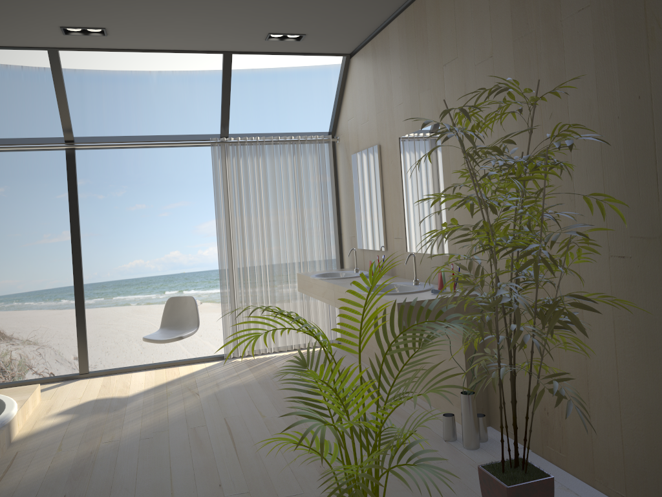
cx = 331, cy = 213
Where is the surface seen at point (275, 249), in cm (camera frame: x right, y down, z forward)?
(-54, 34, 554)

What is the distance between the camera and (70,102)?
47.6 feet

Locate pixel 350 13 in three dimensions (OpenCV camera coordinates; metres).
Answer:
(0.14, -1.46, 4.19)

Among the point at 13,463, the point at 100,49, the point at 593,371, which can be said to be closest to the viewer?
the point at 593,371

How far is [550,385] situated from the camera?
2.78 metres

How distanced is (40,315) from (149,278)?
267 cm

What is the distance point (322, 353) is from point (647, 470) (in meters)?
3.47

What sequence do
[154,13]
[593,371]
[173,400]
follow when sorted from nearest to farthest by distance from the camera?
[593,371] < [154,13] < [173,400]

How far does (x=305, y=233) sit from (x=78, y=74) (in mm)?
11607

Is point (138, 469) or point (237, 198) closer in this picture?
point (138, 469)

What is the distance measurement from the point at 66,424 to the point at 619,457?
336 centimetres

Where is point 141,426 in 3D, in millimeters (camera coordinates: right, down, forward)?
(-1236, 1384, 3728)

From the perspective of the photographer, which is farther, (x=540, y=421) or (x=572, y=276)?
(x=540, y=421)

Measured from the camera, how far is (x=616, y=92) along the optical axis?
2280 millimetres

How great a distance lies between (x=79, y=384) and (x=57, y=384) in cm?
21

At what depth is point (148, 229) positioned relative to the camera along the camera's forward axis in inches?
594

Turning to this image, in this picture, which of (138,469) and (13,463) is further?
(13,463)

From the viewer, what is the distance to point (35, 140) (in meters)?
5.06

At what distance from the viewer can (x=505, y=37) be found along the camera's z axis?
296 cm

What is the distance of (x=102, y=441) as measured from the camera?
3.51 m

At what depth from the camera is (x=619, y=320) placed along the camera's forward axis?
7.67 feet

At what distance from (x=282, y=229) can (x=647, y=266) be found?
3.76 meters

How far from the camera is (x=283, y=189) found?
5.60m
